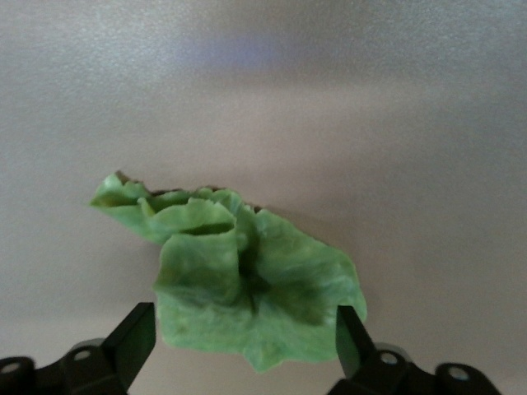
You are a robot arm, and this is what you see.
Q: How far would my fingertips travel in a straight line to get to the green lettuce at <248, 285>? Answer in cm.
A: 1.9
